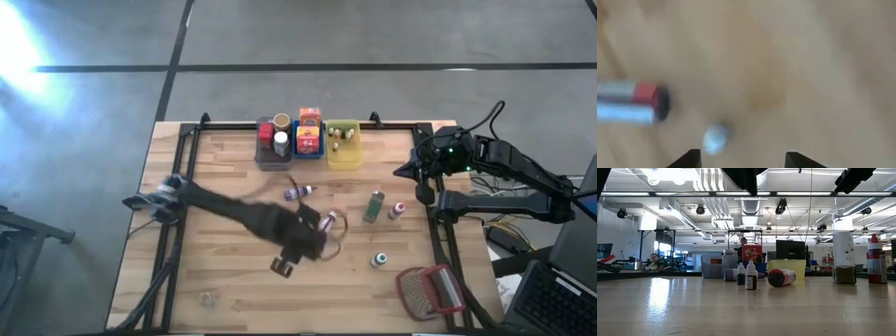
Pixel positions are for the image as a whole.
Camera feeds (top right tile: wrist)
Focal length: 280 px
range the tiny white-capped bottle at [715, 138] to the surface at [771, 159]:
0.057 metres
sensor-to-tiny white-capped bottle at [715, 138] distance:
0.256 metres
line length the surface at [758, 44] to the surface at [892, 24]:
0.115 metres
